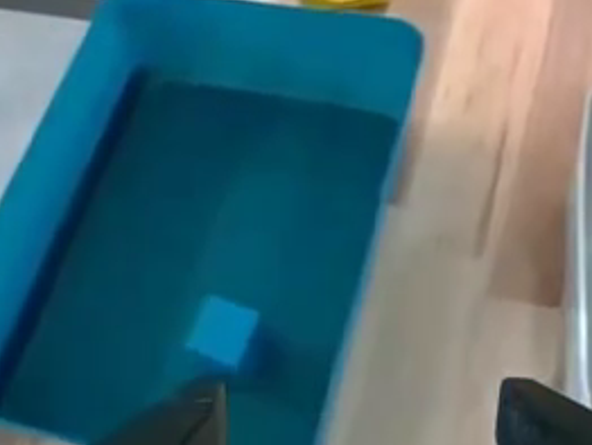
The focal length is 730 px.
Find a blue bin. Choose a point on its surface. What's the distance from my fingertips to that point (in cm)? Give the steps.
Where the fingertips would meet: pixel (375, 414), depth ~ 11.0 cm
Blue bin: pixel (193, 238), depth ~ 41.4 cm
Ahead = object depth - fingertip depth = 41.4 - 11.0 = 30.4 cm
Right of the fingertips ~ -7.5 cm
Down from the fingertips ~ -4.6 cm
Distance = sqrt(ahead**2 + right**2 + down**2) = sqrt(30.4**2 + (-7.5)**2 + (-4.6)**2) = 31.6 cm
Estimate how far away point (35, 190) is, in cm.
38.2
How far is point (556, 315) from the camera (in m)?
0.373
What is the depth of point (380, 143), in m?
0.427
